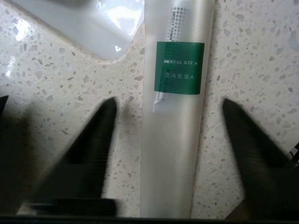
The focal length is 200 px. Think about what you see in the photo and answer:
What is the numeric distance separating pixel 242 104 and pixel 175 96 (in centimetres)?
4.6

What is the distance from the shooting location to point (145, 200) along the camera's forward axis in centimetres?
14.3

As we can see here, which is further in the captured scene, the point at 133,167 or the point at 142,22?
the point at 133,167

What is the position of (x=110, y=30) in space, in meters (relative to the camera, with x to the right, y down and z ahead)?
(-0.024, -0.051, 0.126)

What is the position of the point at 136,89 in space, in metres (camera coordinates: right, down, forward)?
(-0.009, -0.014, 0.131)

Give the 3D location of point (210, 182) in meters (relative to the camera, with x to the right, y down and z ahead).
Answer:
(0.044, 0.051, 0.143)

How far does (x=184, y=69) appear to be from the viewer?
0.111 meters

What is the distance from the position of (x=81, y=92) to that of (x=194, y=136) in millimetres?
79

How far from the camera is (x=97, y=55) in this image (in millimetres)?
130

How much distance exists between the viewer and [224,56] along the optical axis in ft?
0.396

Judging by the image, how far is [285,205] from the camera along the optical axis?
59 millimetres

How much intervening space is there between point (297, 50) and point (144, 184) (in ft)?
0.422

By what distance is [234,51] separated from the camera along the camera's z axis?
0.119 m

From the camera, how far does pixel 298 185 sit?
0.065 m

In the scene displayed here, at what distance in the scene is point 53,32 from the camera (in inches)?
5.01

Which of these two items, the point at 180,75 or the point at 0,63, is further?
the point at 0,63

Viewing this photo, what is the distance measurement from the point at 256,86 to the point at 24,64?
149mm

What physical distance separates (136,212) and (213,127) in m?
0.088

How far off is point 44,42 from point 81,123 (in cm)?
5.6

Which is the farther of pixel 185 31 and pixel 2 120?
pixel 2 120

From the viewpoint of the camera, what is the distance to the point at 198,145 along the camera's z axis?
0.137m
